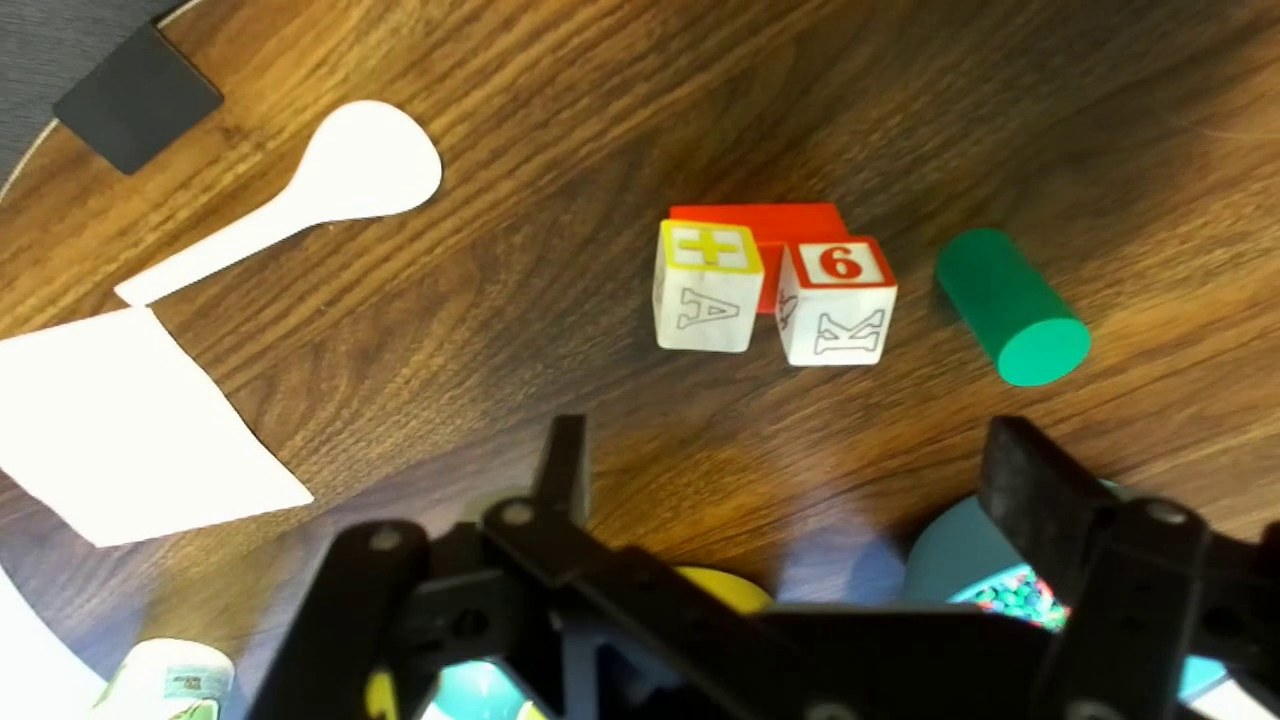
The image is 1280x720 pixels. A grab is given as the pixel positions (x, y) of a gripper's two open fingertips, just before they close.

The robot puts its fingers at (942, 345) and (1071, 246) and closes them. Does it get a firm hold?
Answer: Yes

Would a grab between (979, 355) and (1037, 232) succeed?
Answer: Yes

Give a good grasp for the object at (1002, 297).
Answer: [[938, 337], [1075, 255]]

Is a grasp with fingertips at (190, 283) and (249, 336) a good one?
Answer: No

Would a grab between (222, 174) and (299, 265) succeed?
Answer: Yes

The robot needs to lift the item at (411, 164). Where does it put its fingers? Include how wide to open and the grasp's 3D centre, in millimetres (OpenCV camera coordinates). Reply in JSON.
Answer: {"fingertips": [[254, 142], [331, 246]], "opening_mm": 42, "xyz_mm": [-121, -58, 254]}

